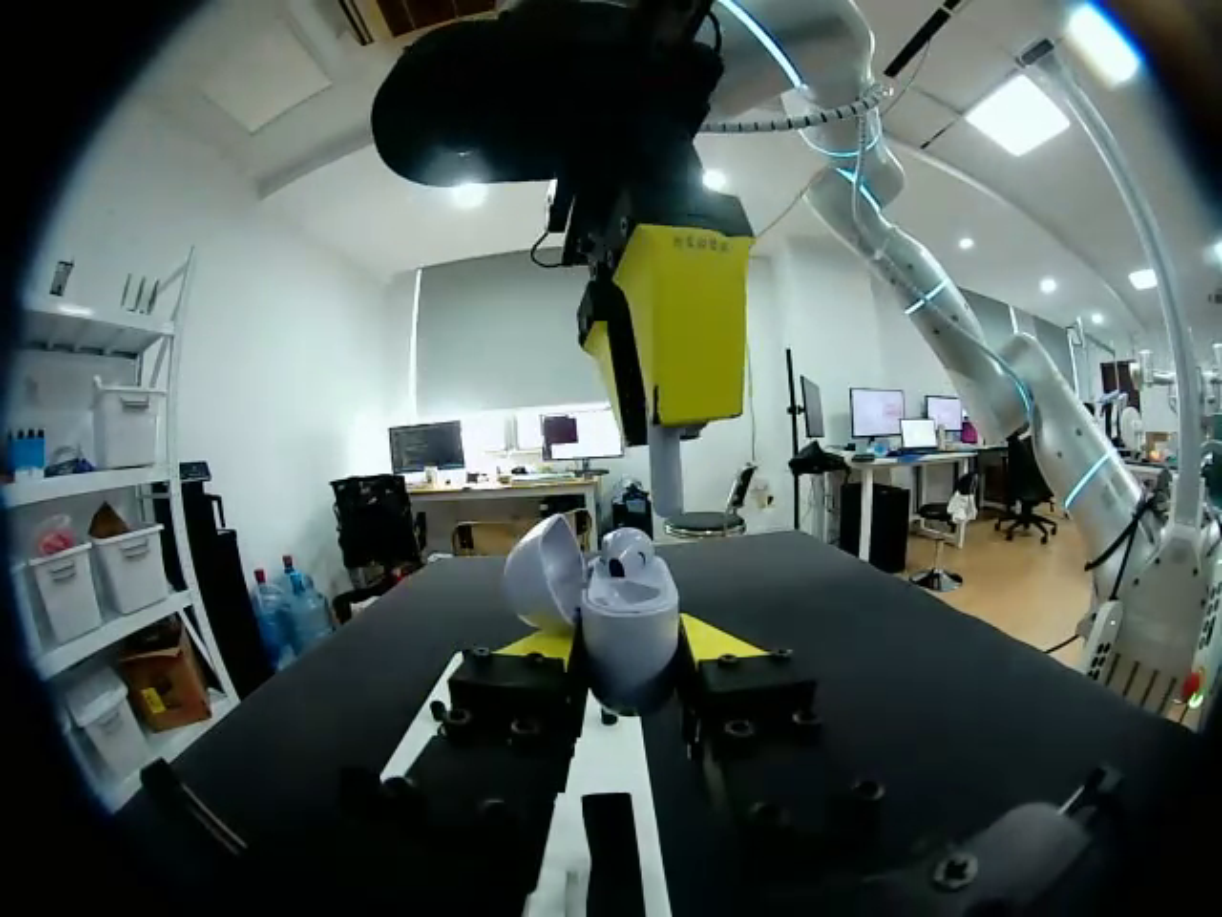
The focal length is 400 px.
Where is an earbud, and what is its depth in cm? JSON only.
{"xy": [625, 553], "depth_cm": 10.4}
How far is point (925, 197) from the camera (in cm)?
160.8
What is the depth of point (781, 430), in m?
2.91
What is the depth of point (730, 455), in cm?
289.8
